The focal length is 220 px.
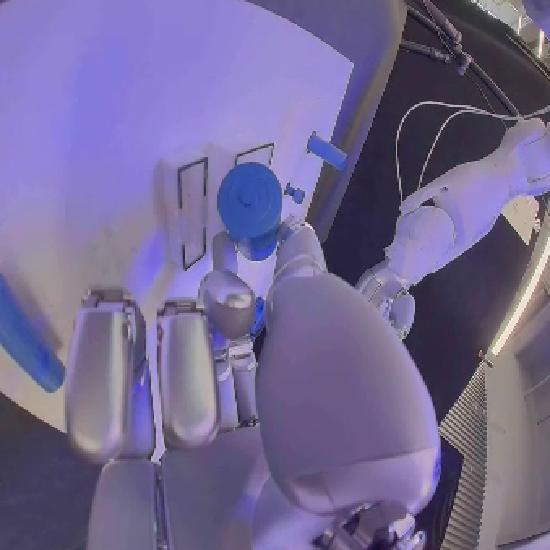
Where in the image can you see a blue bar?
[18, 331]

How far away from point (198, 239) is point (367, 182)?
2.437 ft

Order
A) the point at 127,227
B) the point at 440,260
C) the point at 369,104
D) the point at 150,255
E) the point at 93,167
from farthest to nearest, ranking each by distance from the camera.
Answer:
the point at 369,104 > the point at 440,260 > the point at 150,255 > the point at 127,227 > the point at 93,167

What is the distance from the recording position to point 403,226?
32.2 centimetres

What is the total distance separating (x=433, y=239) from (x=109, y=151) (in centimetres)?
38.4

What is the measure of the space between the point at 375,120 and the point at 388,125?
0.043 m

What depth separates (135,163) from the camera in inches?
3.12

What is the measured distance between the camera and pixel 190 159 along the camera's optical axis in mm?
97

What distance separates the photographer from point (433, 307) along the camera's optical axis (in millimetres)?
845

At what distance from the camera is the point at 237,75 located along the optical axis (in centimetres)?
10.3

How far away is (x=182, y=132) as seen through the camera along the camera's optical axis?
0.306 feet

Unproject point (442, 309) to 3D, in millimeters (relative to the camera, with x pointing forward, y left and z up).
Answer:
(832, -769, -114)

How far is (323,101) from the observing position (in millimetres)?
211

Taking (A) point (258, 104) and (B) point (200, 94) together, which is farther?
(A) point (258, 104)

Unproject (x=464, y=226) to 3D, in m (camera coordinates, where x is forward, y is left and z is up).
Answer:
(0.274, -0.305, 0.068)

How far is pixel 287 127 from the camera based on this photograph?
0.571 feet

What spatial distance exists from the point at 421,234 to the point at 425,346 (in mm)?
816

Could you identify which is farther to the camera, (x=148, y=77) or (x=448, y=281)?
(x=448, y=281)

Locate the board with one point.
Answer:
(88, 101)
